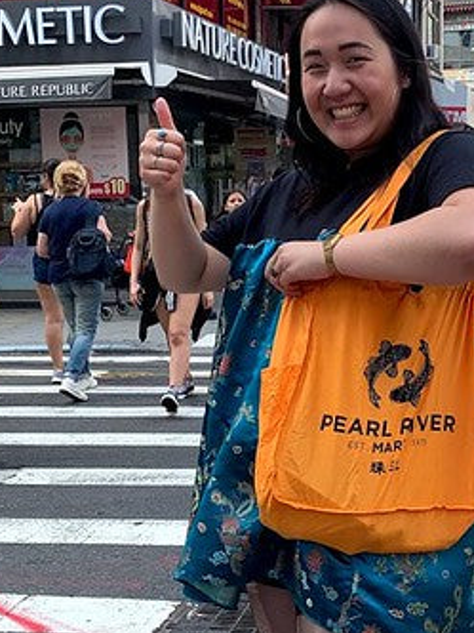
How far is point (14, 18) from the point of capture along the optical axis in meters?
16.1

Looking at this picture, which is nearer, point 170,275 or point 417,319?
point 417,319

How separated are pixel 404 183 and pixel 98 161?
14.7 meters

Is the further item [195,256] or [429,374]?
[195,256]

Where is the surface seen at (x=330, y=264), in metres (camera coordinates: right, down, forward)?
(0.16, -0.09, 1.96)

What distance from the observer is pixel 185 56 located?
55.2ft

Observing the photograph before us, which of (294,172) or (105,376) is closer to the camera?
(294,172)

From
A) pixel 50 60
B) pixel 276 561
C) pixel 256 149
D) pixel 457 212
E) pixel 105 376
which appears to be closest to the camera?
pixel 457 212

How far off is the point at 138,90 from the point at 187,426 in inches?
321

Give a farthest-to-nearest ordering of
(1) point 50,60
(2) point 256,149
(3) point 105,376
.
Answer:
(2) point 256,149 > (1) point 50,60 > (3) point 105,376

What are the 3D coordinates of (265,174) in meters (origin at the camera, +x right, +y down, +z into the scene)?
(0.59, -2.86, 23.81)

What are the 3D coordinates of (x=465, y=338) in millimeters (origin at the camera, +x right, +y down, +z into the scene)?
(404, 39, 2045)

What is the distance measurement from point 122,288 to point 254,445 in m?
14.1

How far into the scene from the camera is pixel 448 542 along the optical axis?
2013mm

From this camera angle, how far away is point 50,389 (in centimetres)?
1055

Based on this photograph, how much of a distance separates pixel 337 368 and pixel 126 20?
14259mm

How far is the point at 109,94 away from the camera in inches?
603

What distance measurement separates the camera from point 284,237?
2.31 metres

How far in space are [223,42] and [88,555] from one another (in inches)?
535

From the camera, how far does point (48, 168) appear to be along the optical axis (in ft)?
38.4

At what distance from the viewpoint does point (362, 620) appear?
2.01 meters

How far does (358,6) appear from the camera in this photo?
7.00 feet

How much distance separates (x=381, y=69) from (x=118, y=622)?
125 inches
